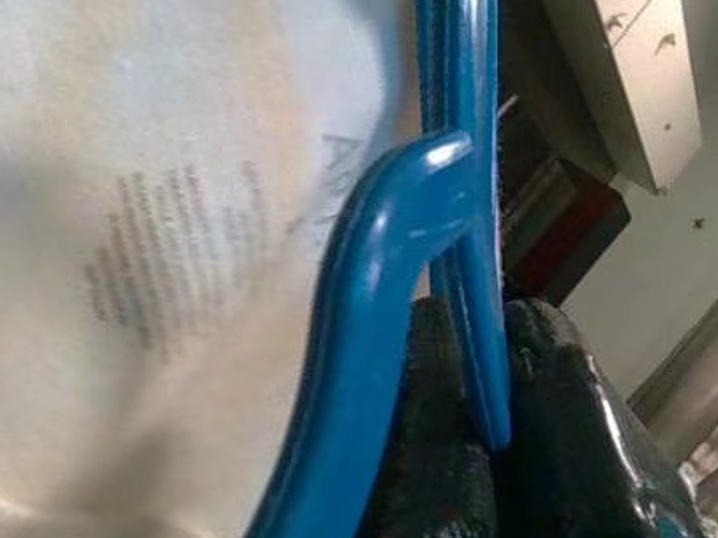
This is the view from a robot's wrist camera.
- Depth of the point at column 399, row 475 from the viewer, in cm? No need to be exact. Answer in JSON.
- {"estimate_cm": 6}
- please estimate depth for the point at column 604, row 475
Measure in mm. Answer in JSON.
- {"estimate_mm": 61}
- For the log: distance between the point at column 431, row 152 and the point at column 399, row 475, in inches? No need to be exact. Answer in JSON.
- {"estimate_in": 1}
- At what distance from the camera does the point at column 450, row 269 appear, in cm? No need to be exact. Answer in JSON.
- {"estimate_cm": 7}
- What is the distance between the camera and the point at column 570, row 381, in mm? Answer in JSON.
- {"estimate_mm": 69}
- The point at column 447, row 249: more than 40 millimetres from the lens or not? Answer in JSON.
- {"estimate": true}
